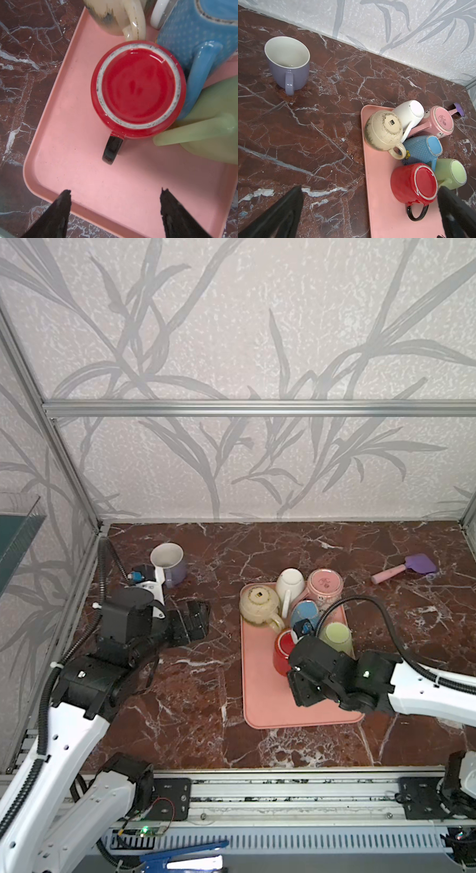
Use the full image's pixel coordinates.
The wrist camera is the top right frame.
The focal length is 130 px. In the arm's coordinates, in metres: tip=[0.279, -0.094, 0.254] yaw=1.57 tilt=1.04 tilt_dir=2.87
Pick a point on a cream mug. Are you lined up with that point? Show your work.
Cream mug: pixel (382, 130)
Going straight down, the gripper lands at: (322, 198)
Offset right in the image ≈ 0.103 m
Offset up in the image ≈ 0.131 m
Image right, in the arm's axes = (cos(yaw), sin(yaw)) = (cos(1.57), sin(1.57)) = (0.001, 1.000)
Image up, in the arm's axes = (-sin(yaw), cos(yaw)) = (-1.000, 0.001)
Move = offset right × image right + offset up × image up = 0.103 × (0.001, 1.000) + 0.131 × (-1.000, 0.001) = (-0.131, 0.103) m
New position = tip + move = (0.279, -0.094) + (-0.131, 0.103) = (0.148, 0.009) m
Distance to move = √((-0.131)² + 0.103²) = 0.167 m
Lined up (within 0.02 m)? 0.167 ≥ 0.02, so no
